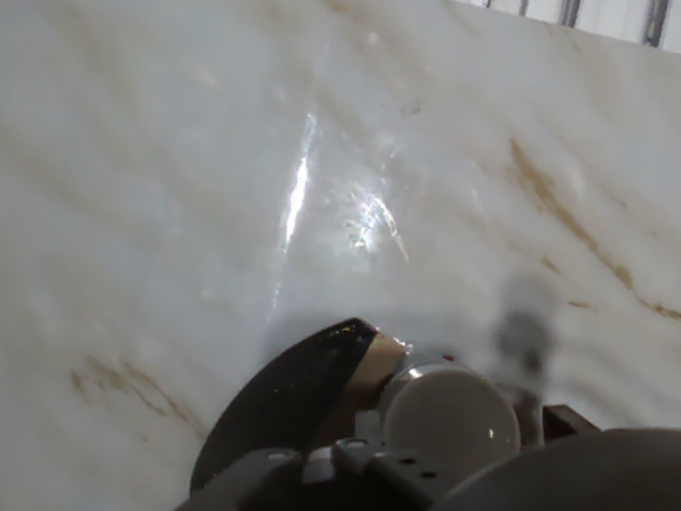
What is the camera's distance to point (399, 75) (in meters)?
0.359

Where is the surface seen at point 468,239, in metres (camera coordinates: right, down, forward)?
(0.065, -0.008, 0.358)

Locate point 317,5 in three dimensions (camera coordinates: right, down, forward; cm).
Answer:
(-1.2, -12.7, 35.9)

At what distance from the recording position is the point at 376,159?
1.173 ft

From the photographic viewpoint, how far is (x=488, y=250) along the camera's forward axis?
1.176ft

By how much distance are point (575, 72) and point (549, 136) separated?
36mm

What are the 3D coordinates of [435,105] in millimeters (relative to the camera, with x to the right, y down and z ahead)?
(48, -77, 359)

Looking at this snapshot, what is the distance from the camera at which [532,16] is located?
36.4cm

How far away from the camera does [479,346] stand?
0.357m

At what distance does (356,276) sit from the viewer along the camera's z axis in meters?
0.356

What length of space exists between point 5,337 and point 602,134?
1.036ft

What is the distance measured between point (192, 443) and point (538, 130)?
235 mm

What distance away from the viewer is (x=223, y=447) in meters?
0.331

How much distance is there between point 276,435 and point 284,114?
158mm

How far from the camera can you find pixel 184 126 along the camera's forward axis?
35.4 cm

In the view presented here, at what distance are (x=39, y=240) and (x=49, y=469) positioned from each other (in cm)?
11.3

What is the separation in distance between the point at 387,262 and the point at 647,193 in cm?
13.8

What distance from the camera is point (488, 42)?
362mm
